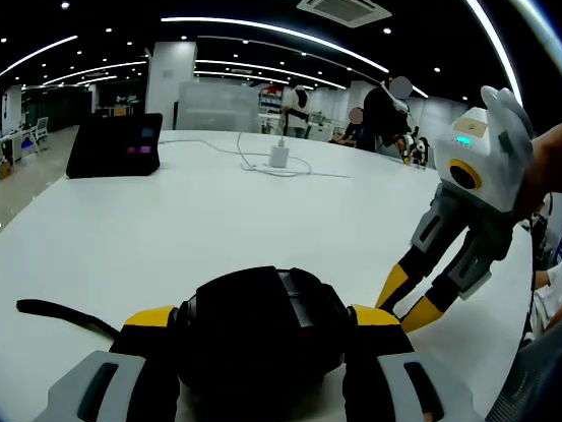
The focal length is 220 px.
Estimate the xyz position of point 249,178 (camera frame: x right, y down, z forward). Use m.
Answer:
(-0.067, -0.069, 0.453)

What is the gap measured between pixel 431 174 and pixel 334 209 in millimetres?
1298

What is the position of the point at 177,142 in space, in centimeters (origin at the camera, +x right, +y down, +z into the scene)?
(-36.9, -24.6, 68.2)

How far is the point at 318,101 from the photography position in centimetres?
575.6

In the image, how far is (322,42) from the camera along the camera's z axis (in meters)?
3.42

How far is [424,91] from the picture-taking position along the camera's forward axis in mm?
4530

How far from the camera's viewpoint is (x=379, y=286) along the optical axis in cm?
21.8

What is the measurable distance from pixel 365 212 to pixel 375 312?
33.4 centimetres

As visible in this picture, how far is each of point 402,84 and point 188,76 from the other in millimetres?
4735

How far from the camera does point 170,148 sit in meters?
0.60

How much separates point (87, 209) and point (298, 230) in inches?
13.09

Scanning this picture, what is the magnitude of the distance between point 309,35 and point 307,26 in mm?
230

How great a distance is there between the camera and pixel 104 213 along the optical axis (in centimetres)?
24.0

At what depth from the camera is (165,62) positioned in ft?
11.97

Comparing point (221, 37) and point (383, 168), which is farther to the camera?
point (221, 37)

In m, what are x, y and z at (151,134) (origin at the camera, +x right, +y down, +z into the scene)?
(-0.272, -0.163, 0.377)

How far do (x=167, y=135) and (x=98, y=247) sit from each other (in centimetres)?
76.1

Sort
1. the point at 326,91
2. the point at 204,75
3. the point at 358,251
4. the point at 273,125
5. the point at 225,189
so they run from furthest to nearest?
the point at 326,91 → the point at 204,75 → the point at 273,125 → the point at 225,189 → the point at 358,251

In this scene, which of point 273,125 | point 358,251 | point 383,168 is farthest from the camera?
point 273,125

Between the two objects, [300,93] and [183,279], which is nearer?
[183,279]

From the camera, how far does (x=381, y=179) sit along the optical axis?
0.69 m

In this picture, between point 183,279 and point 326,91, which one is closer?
point 183,279

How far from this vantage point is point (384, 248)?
29.1 cm
